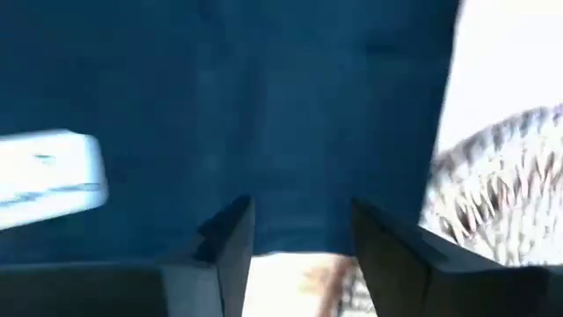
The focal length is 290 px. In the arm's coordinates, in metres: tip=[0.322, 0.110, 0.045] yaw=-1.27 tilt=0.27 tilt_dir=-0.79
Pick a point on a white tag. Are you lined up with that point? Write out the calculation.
White tag: pixel (54, 186)
Spot straight below the gripper: (274, 168)
Error right in the image ~ -0.113 m
Error up in the image ~ -0.003 m
Image right, in the arm's axes = (cos(yaw), sin(yaw)) = (cos(-1.27), sin(-1.27)) = (0.296, -0.955)
Image up, in the arm's axes = (-sin(yaw), cos(yaw)) = (0.955, 0.296)
Move = error right * image right + error up * image up = -0.113 * (0.296, -0.955) + (-0.003) * (0.955, 0.296) = (-0.036, 0.107) m
New position = tip + move = (0.322, 0.110) + (-0.036, 0.107) = (0.286, 0.217) m
Distance to move = sqrt((-0.036)**2 + 0.107**2) = 0.113 m
Lined up (within 0.02 m)? 0.113 >= 0.02, so no
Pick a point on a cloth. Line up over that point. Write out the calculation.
Cloth: pixel (262, 98)
Spot straight below the gripper: (274, 168)
Error right in the image ~ -0.007 m
Error up in the image ~ 0.040 m
Image right, in the arm's axes = (cos(yaw), sin(yaw)) = (cos(-1.27), sin(-1.27)) = (0.296, -0.955)
Image up, in the arm's axes = (-sin(yaw), cos(yaw)) = (0.955, 0.296)
Move = error right * image right + error up * image up = -0.007 * (0.296, -0.955) + 0.040 * (0.955, 0.296) = (0.036, 0.019) m
New position = tip + move = (0.322, 0.110) + (0.036, 0.019) = (0.358, 0.129) m
Distance to move = sqrt(0.036**2 + 0.019**2) = 0.041 m
Lined up already (within 0.02 m)? 0.041 >= 0.02, so no
